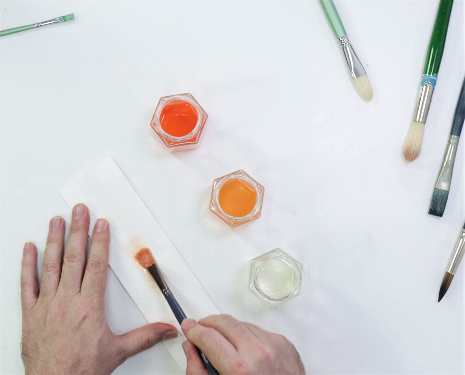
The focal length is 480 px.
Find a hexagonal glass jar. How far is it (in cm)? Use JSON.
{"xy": [184, 139], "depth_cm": 45.2}
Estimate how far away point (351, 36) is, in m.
0.497
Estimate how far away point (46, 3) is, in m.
0.490
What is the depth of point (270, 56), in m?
0.493
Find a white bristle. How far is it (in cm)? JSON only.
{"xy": [414, 141], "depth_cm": 47.4}
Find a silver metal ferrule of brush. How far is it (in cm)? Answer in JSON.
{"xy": [448, 164], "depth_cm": 47.7}
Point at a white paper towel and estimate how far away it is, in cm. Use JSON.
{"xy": [132, 239], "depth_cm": 46.3}
